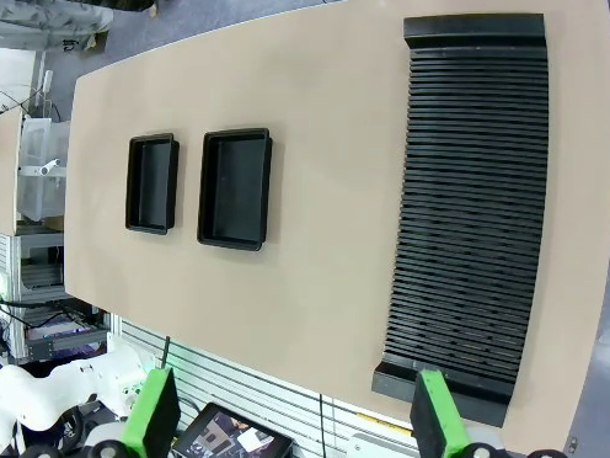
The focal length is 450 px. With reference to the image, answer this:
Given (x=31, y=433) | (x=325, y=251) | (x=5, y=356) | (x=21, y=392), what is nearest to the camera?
(x=325, y=251)

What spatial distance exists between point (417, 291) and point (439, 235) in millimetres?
75

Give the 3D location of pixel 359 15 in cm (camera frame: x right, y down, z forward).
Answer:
(8.2, -31.6, 59.7)

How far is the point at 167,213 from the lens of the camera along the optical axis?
79.4 cm

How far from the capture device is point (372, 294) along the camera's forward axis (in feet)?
1.954

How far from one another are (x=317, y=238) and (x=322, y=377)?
0.210m

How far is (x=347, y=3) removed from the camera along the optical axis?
606mm

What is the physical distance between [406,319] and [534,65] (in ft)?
1.157

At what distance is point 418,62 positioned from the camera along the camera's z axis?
1.733 feet

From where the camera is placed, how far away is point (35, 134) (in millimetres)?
2082

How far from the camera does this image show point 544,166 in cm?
45.0

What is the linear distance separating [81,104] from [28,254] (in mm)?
1755

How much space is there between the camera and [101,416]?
8.150 feet

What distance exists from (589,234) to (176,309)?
71.4cm

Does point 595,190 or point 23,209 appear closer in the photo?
point 595,190

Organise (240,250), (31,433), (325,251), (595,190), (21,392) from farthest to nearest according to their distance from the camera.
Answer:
(31,433) → (21,392) → (240,250) → (325,251) → (595,190)

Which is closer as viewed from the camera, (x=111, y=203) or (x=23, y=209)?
(x=111, y=203)

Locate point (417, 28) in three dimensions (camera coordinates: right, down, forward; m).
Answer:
(0.141, -0.251, 0.502)

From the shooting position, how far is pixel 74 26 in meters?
2.375

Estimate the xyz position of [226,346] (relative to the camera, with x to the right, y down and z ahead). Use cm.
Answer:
(-13.7, 20.6, 74.9)

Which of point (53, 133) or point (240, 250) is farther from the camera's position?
point (53, 133)

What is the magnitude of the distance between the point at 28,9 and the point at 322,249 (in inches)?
100.75

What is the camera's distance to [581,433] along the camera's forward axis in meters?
1.148
